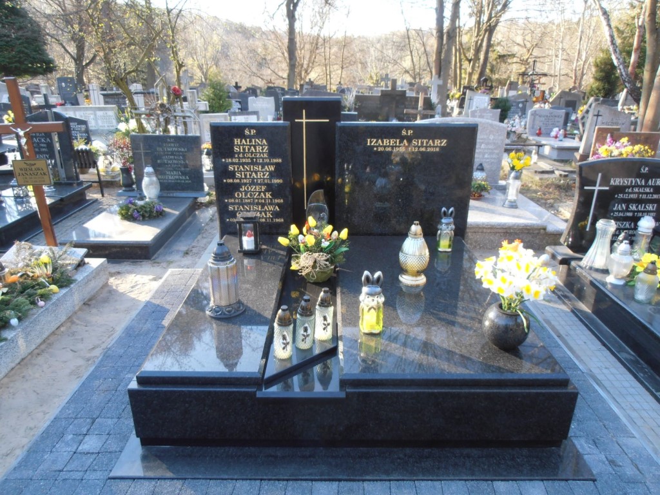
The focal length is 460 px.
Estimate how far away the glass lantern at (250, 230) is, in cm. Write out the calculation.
Endpoints: (247, 211), (249, 254)
Real size ~ 28.4 cm
Apparent size = sqrt((249 - 247)**2 + (254 - 211)**2) = 43 px
Distance from the camera = focal length * real size / apparent size = 460 * 28.4 / 43 = 303.8 cm
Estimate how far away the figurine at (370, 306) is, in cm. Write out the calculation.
Endpoints: (368, 271), (368, 334)
Real size ~ 29.7 cm
Apparent size = 334 - 271 = 63 px
Distance from the camera = focal length * real size / apparent size = 460 * 29.7 / 63 = 216.9 cm
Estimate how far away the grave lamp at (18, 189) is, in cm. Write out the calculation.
Endpoints: (15, 178), (21, 200)
Real size ~ 23.5 cm
Apparent size = sqrt((21 - 15)**2 + (200 - 178)**2) = 23 px
Distance from the camera = focal length * real size / apparent size = 460 * 23.5 / 23 = 470.0 cm
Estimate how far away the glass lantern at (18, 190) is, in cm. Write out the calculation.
Endpoints: (15, 178), (21, 200)
Real size ~ 23.5 cm
Apparent size = sqrt((21 - 15)**2 + (200 - 178)**2) = 23 px
Distance from the camera = focal length * real size / apparent size = 460 * 23.5 / 23 = 470.0 cm
